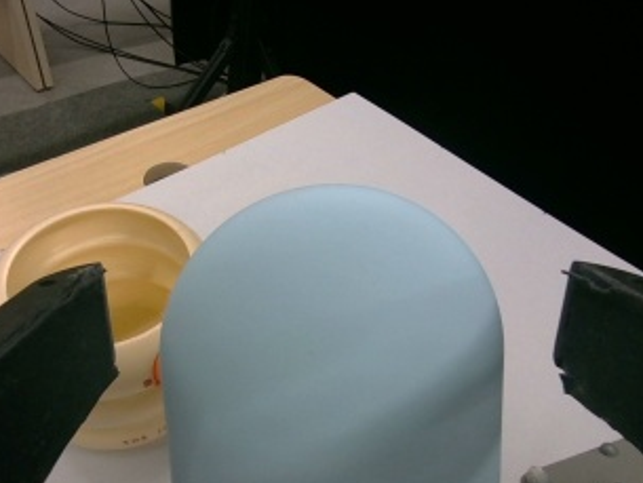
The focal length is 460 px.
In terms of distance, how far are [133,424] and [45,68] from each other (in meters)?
1.68

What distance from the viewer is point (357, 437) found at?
3.10 inches

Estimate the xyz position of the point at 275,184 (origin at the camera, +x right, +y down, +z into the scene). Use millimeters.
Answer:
(-43, -52, 416)

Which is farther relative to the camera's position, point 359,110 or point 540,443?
point 359,110

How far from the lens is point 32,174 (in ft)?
1.30

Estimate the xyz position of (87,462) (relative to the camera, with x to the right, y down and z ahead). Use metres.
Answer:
(-0.125, 0.119, 0.236)

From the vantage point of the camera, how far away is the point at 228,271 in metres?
0.09

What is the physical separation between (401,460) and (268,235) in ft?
0.16

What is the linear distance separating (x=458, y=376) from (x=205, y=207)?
1.062ft

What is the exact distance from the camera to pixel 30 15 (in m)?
1.38

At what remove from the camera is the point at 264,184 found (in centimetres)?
41.3

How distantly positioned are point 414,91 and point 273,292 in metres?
1.09

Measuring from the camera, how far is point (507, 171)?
0.99 meters

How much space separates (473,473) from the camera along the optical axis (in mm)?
88

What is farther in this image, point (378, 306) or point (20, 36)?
point (20, 36)

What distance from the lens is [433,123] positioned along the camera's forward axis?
108.0cm

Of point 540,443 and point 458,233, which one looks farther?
point 458,233
